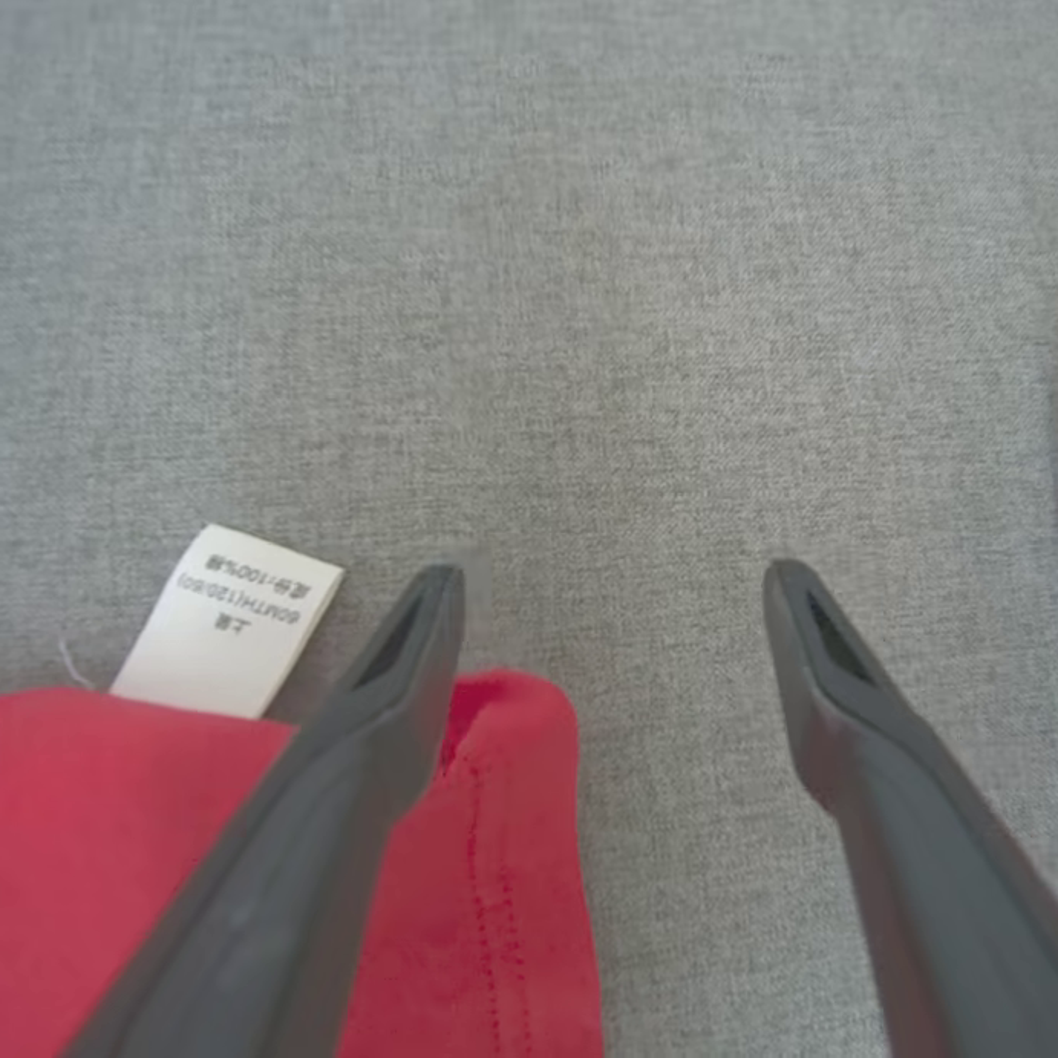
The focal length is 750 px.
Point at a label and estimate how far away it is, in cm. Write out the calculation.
Location: (247, 593)
Opposite edges: (161, 596), (292, 666)
Span in the image = sqrt((292 - 161)^2 + (666 - 596)^2) = 149 px
Real span: about 2.5 cm
Distance = focal length * real span / span in the image = 750 * 2.5 / 149 = 12.6 cm
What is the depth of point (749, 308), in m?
0.152
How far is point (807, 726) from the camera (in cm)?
8.6
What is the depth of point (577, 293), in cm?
14.8
